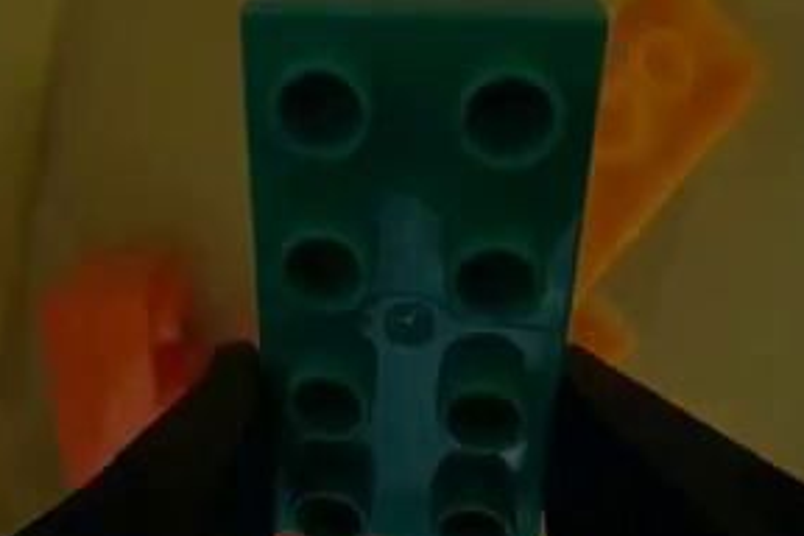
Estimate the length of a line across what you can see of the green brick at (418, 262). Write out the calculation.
Physical span ≈ 3.1 cm
Endpoints: (255, 259), (574, 266)
Span in the image = √((574 - 255)² + (266 - 259)²) = 319 px
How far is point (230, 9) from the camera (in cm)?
18.2
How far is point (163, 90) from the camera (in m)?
0.184
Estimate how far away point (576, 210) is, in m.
0.083
